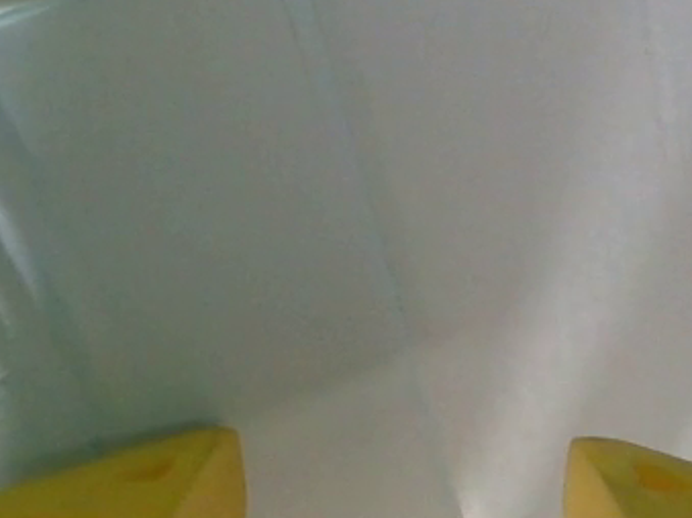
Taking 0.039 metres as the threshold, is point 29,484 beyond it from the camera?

Yes.

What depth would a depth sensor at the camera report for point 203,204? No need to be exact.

0.09 metres.

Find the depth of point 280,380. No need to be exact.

0.10 metres.

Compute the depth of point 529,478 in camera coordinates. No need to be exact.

0.13 metres.

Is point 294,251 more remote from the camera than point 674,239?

No.

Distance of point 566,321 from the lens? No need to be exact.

0.12 metres.

